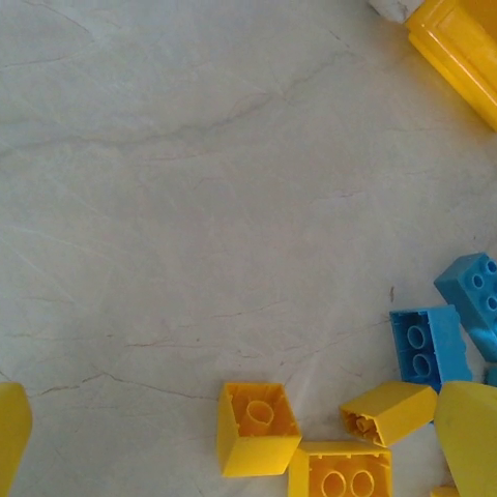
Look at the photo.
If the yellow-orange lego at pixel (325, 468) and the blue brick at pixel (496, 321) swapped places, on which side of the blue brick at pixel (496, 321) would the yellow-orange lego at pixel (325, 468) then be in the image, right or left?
right
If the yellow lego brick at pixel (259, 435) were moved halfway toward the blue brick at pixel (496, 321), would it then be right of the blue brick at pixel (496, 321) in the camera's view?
no
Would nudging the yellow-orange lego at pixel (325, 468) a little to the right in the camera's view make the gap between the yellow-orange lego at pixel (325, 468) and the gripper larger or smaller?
larger
